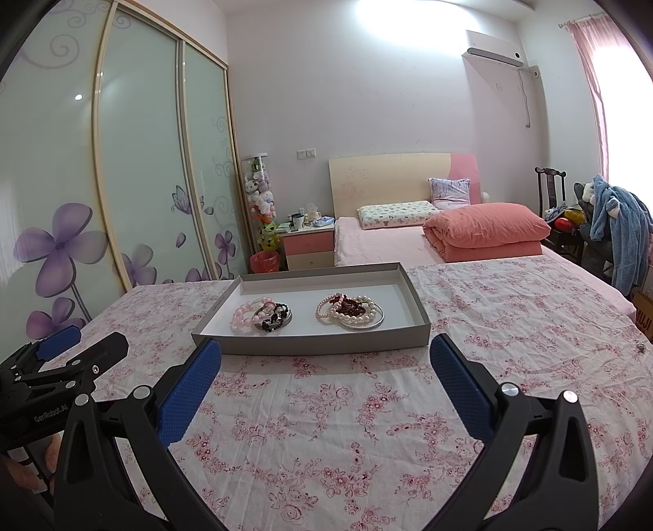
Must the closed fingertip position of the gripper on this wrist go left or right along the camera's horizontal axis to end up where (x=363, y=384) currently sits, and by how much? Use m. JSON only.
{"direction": "right", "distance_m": 0.041}

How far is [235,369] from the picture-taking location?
0.297 metres

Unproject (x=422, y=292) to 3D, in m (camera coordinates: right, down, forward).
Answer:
(0.171, 0.049, 0.426)

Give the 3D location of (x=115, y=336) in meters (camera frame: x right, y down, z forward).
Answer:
(-0.141, 0.048, 0.120)

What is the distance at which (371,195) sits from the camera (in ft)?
7.459

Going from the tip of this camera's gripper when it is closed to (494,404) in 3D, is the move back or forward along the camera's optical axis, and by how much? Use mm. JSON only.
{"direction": "back", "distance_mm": 74}

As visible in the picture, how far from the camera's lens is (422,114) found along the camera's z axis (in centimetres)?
201.1

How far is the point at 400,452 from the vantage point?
0.553 ft

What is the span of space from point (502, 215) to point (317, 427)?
141.4 centimetres

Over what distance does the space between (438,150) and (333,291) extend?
2307 mm

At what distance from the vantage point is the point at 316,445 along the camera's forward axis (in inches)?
7.45

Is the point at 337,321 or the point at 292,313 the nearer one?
the point at 337,321

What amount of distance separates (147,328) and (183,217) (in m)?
1.287

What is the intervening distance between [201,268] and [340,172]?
147.5 cm

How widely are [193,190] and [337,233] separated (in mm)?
1156

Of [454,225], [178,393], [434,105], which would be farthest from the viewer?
[434,105]

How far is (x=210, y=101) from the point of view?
65.97 inches

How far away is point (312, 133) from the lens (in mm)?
2161

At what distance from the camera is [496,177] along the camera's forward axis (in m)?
2.154

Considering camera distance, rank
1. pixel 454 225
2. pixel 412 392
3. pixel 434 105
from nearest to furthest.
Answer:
pixel 412 392 < pixel 454 225 < pixel 434 105

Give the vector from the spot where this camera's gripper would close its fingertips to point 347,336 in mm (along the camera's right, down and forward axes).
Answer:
(24, 49, 164)

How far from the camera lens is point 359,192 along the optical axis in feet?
7.462

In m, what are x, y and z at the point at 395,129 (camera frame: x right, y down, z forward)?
(0.664, -1.292, 2.096)

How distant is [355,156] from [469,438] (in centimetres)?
237.5

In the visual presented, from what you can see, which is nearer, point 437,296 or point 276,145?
point 437,296

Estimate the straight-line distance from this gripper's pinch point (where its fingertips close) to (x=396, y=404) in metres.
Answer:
0.157
